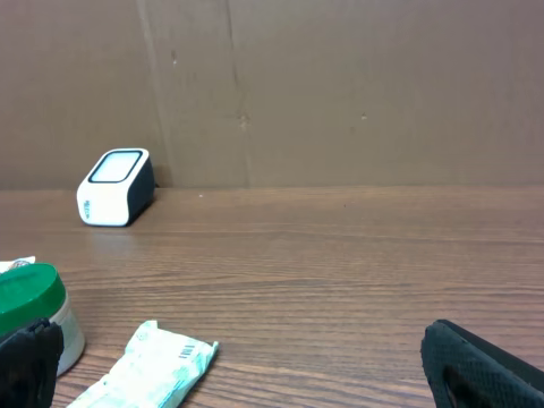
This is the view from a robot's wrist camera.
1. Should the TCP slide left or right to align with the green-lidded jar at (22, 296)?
Left
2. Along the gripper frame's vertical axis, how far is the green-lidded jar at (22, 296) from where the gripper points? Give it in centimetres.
Down by 12.0 cm
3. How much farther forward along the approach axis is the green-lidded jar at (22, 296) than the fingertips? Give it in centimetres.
16.3 cm
